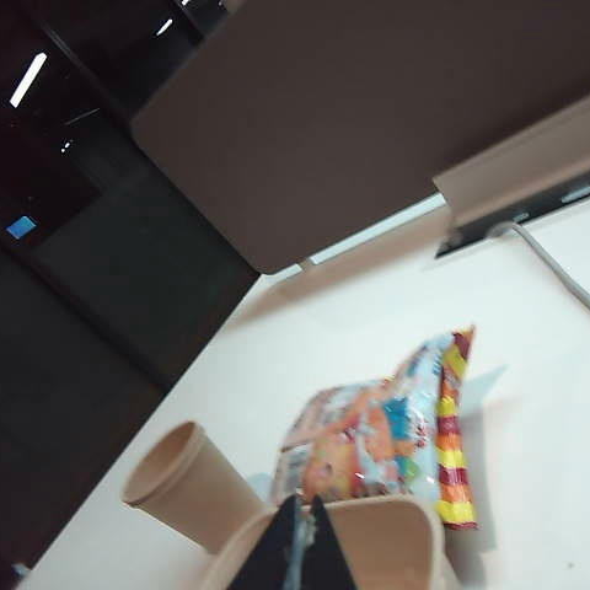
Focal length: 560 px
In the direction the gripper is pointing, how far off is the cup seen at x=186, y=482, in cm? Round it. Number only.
22
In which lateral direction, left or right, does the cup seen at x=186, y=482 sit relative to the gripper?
left
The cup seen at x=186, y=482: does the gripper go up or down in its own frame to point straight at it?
down
